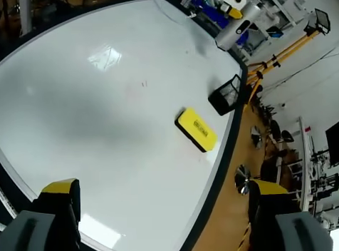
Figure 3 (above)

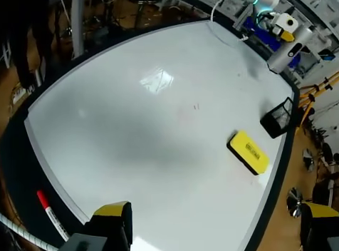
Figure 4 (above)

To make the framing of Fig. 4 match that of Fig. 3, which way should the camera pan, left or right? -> right
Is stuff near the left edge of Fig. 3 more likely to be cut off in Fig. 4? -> no
